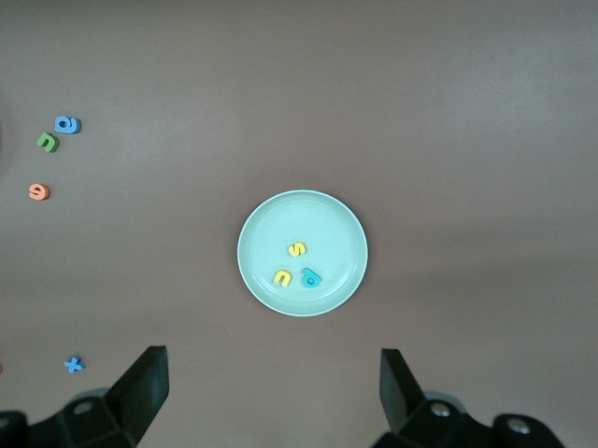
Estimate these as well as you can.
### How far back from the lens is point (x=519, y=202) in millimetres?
552 millimetres from the camera.

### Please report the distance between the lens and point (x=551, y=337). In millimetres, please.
Approximately 583 millimetres.

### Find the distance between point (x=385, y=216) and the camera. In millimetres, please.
562 millimetres or so.

